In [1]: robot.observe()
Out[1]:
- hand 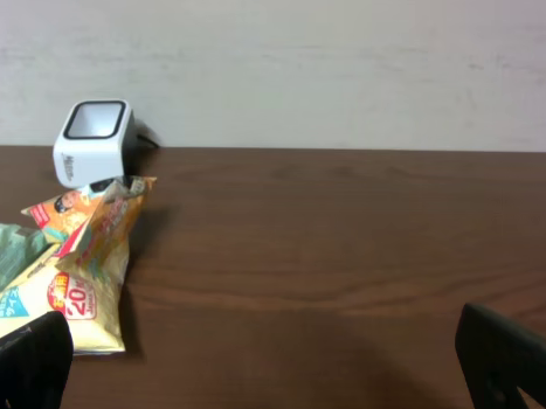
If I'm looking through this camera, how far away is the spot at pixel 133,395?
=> 25.0 centimetres.
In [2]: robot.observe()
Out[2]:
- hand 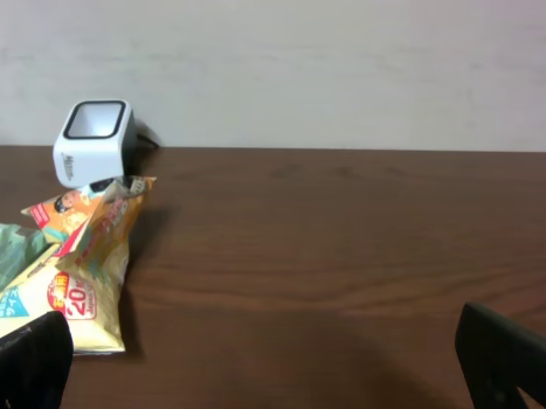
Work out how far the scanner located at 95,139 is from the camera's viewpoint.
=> 46.8 centimetres.
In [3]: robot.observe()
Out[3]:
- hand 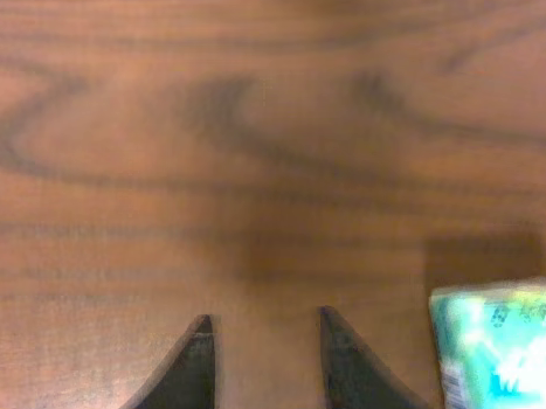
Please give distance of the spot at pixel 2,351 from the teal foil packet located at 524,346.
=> 20.0 centimetres.
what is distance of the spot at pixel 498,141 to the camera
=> 18.5 centimetres.
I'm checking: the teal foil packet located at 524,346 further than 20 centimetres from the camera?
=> Nope.
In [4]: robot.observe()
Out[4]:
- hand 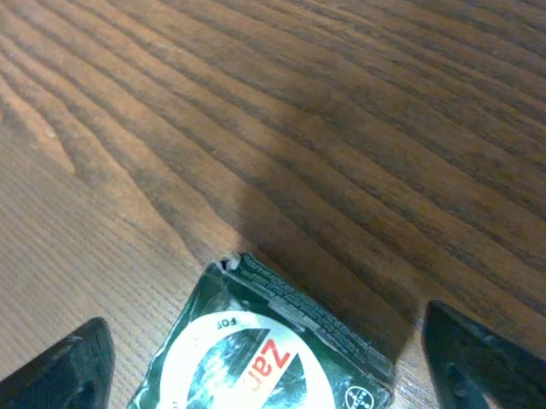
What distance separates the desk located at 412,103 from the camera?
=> 12.3 centimetres.
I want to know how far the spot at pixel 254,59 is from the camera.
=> 14.2 centimetres.
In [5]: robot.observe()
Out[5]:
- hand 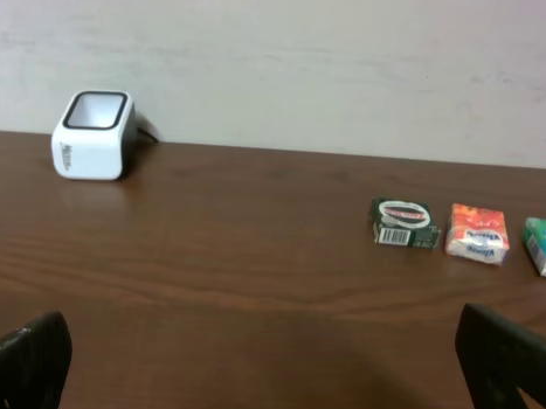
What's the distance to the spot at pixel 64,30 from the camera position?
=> 53.5 centimetres.
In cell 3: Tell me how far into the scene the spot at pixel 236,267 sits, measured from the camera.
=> 16.3 centimetres.
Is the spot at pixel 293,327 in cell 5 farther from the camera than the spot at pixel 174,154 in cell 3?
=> Yep.
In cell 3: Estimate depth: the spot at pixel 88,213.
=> 16.0 centimetres.
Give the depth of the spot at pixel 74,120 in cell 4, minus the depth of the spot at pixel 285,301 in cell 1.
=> -15.7 centimetres.
